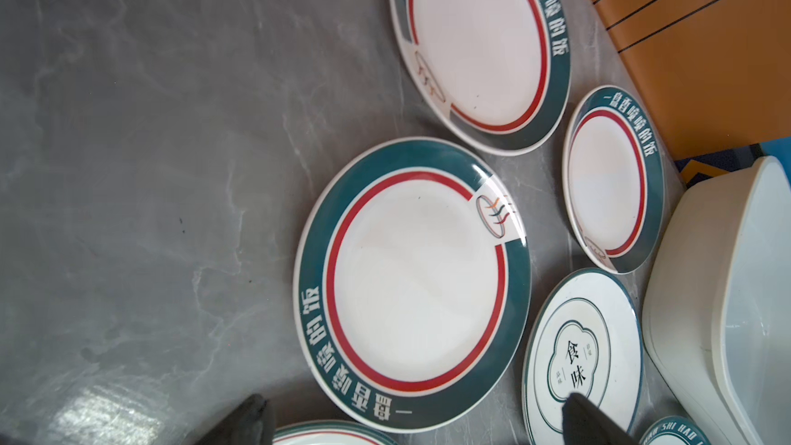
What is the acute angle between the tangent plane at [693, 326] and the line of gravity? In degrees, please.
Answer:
16
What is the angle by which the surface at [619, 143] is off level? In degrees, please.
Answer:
10
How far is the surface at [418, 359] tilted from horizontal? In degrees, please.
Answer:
9
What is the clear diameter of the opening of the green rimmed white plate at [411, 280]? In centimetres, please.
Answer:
19.1
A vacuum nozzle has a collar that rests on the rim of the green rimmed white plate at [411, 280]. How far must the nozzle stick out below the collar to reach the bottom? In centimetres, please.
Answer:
2.2
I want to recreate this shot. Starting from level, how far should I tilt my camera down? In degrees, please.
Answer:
65
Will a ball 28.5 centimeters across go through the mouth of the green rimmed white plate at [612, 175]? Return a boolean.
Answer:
False
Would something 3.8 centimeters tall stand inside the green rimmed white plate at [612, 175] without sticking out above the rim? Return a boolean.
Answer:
False
